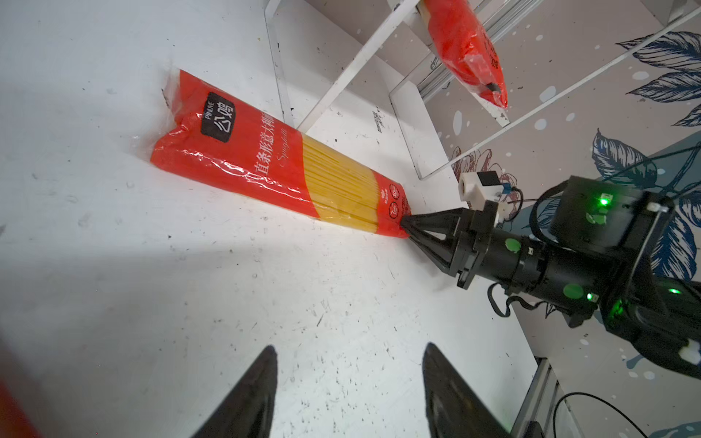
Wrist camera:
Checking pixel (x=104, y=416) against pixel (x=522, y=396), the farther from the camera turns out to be pixel (x=522, y=396).
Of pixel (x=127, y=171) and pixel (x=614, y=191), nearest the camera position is pixel (x=127, y=171).
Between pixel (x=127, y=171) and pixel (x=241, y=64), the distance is 0.172 metres.
